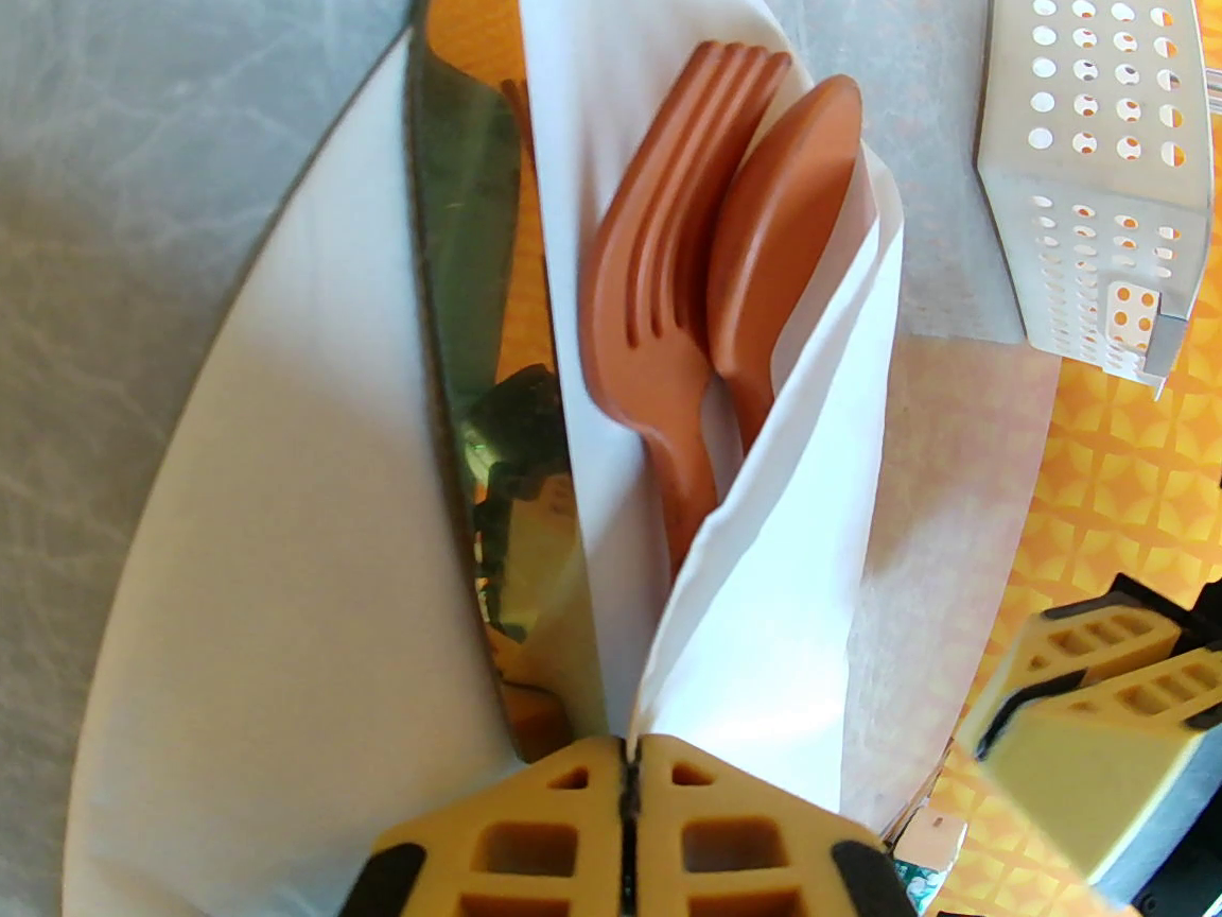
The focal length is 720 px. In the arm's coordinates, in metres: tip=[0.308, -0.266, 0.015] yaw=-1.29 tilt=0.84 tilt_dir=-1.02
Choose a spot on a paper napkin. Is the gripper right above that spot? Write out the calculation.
Paper napkin: pixel (276, 487)
Going straight down, the gripper lands at: (573, 728)
Error right in the image ≈ -0.034 m
Error up in the image ≈ 0.045 m
Image right, in the arm's axes = (cos(yaw), sin(yaw)) = (cos(-1.29), sin(-1.29)) = (0.277, -0.961)
Image up, in the arm's axes = (-sin(yaw), cos(yaw)) = (0.961, 0.277)
Move = error right × image right + error up × image up = -0.034 × (0.277, -0.961) + 0.045 × (0.961, 0.277) = (0.034, 0.045) m
Goal = tip + move = (0.308, -0.266) + (0.034, 0.045) = (0.342, -0.221) m
Length of the move = √(0.034² + 0.045²) = 0.056 m
Lined up (within 0.02 m)? 0.056 ≥ 0.02, so no
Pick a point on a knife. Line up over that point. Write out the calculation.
Knife: pixel (463, 256)
Going straight down, the gripper lands at: (573, 728)
Error right in the image ≈ -0.013 m
Error up in the image ≈ 0.064 m
Image right, in the arm's axes = (cos(yaw), sin(yaw)) = (cos(-1.29), sin(-1.29)) = (0.277, -0.961)
Image up, in the arm's axes = (-sin(yaw), cos(yaw)) = (0.961, 0.277)
Move = error right × image right + error up × image up = -0.013 × (0.277, -0.961) + 0.064 × (0.961, 0.277) = (0.058, 0.030) m
Goal = tip + move = (0.308, -0.266) + (0.058, 0.030) = (0.366, -0.236) m
Length of the move = √(0.058² + 0.030²) = 0.065 m
Lined up before moving (within 0.02 m)? 0.065 ≥ 0.02, so no
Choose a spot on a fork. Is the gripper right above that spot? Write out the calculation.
Fork: pixel (667, 256)
Going straight down, the gripper lands at: (573, 728)
Error right in the image ≈ 0.013 m
Error up in the image ≈ 0.063 m
Image right, in the arm's axes = (cos(yaw), sin(yaw)) = (cos(-1.29), sin(-1.29)) = (0.277, -0.961)
Image up, in the arm's axes = (-sin(yaw), cos(yaw)) = (0.961, 0.277)
Move = error right × image right + error up × image up = 0.013 × (0.277, -0.961) + 0.063 × (0.961, 0.277) = (0.064, 0.005) m
Goal = tip + move = (0.308, -0.266) + (0.064, 0.005) = (0.372, -0.261) m
Length of the move = √(0.064² + 0.005²) = 0.064 m
Lined up (within 0.02 m)? 0.064 ≥ 0.02, so no
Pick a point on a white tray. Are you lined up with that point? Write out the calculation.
White tray: pixel (1093, 96)
Going straight down, the gripper lands at: (573, 728)
Error right in the image ≈ 0.188 m
Error up in the image ≈ 0.118 m
Image right, in the arm's axes = (cos(yaw), sin(yaw)) = (cos(-1.29), sin(-1.29)) = (0.277, -0.961)
Image up, in the arm's axes = (-sin(yaw), cos(yaw)) = (0.961, 0.277)
Move = error right × image right + error up × image up = 0.188 × (0.277, -0.961) + 0.118 × (0.961, 0.277) = (0.165, -0.148) m
Goal = tip + move = (0.308, -0.266) + (0.165, -0.148) = (0.473, -0.414) m
Length of the move = √(0.165² + (-0.148)²) = 0.222 m
Lined up (within 0.02 m)? 0.222 ≥ 0.02, so no
